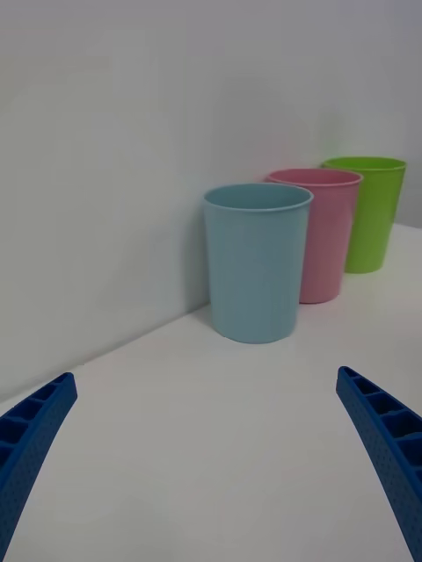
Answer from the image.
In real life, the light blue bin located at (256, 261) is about 26.8 centimetres long.
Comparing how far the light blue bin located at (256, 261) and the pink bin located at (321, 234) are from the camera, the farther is the pink bin.
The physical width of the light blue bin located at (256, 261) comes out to 14.5 centimetres.
